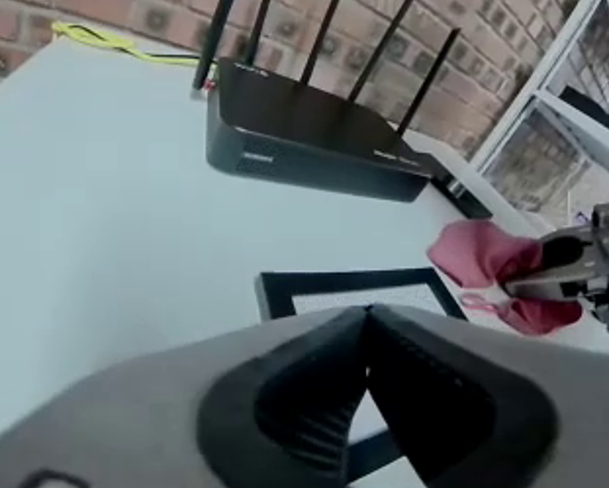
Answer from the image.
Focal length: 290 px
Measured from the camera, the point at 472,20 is 42.8 cm away.
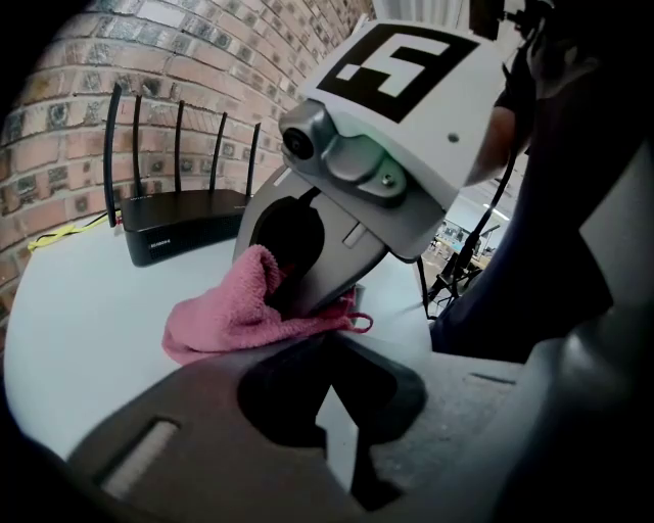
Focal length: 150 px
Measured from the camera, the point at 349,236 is 9.1 cm away.
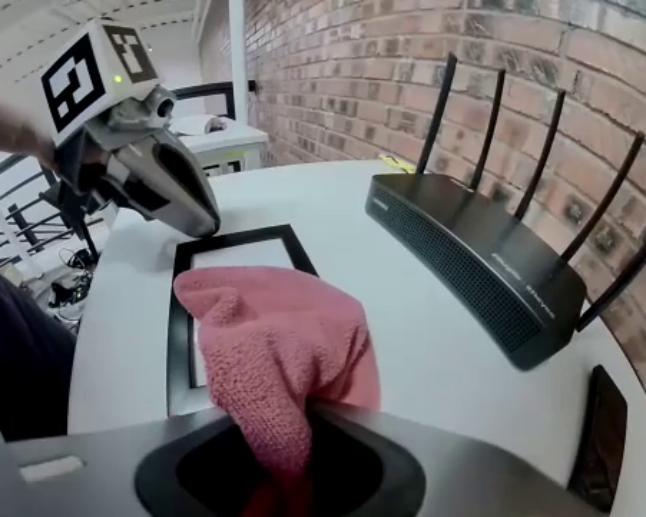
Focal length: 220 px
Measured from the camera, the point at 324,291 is 14.0 cm away.
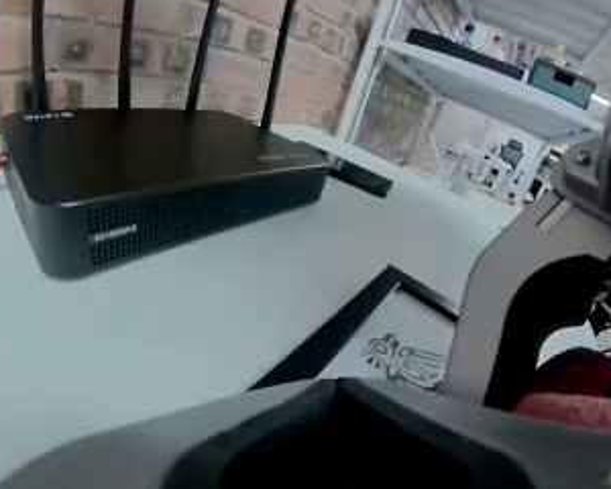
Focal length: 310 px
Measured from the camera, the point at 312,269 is 21.2 cm away.
